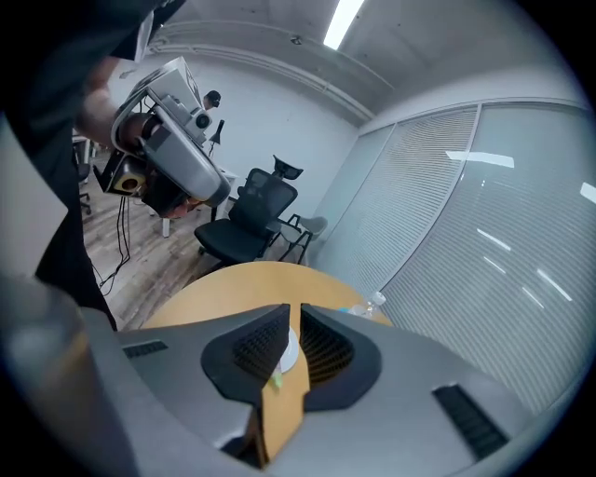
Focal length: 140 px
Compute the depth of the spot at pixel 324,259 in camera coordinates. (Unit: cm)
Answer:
I'd estimate 181.2cm.
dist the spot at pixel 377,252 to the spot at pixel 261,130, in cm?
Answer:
About 287.1cm apart.
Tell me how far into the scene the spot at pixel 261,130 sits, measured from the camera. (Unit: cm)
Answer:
232.3cm.
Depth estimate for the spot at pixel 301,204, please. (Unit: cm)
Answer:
Close to 289.1cm.
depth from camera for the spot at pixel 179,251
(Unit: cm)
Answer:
Somewhere near 117.5cm.
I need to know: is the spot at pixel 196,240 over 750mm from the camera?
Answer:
Yes
